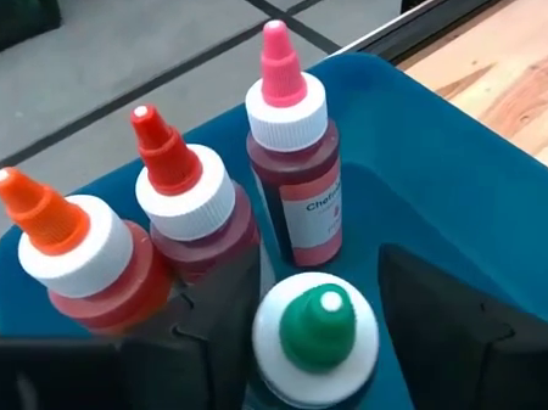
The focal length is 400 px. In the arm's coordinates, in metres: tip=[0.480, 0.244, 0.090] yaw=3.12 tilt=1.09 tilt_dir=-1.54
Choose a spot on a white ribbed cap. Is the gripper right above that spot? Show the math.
White ribbed cap: at (288, 128)
Where the gripper would land: (328, 364)
Offset right in the image ≈ -0.009 m
Offset up in the image ≈ 0.041 m
Image right, in the arm's axes = (cos(yaw), sin(yaw)) = (cos(3.12), sin(3.12)) = (-1.000, 0.022)
Image up, in the arm's axes = (-sin(yaw), cos(yaw)) = (-0.022, -1.000)
Move = offset right * image right + offset up * image up = -0.009 * (-1.000, 0.022) + 0.041 * (-0.022, -1.000) = (0.008, -0.041) m
Goal = tip + move = (0.480, 0.244) + (0.008, -0.041) = (0.488, 0.203) m
Distance to move = sqrt(0.008^2 + (-0.041)^2) = 0.042 m
Lined up (within 0.02 m)? 0.042 >= 0.02, so no
